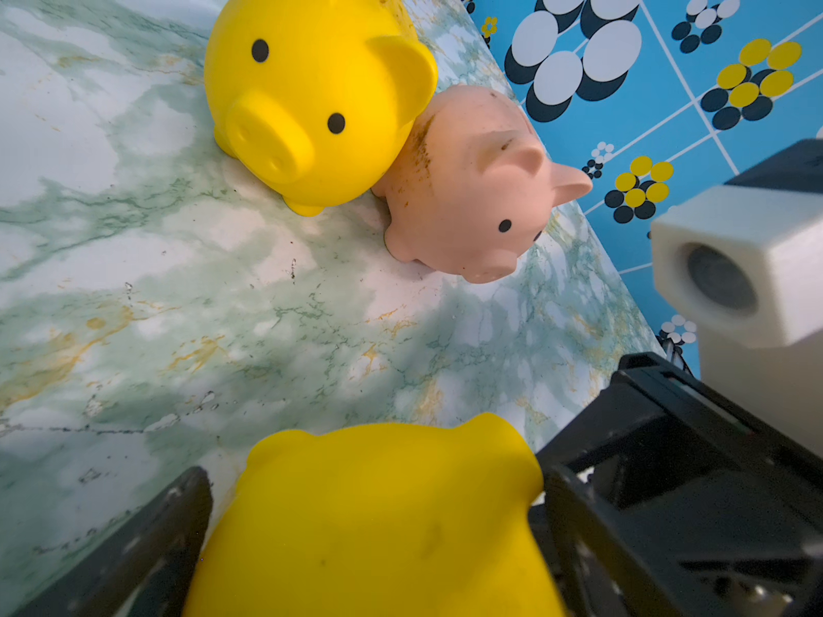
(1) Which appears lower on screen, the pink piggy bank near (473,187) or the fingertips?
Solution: The fingertips are lower in the picture.
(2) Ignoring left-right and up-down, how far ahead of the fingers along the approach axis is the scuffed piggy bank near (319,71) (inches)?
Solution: 3.6 in along the approach axis.
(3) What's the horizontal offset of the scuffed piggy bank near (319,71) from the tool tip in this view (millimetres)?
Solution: Looks like 20 mm left.
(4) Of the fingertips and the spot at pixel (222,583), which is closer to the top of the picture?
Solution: The fingertips are nearer the top of the picture than the spot at pixel (222,583).
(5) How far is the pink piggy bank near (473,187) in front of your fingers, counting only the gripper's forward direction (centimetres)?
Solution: Estimated 12.6 cm.
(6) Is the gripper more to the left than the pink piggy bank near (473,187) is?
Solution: Yes
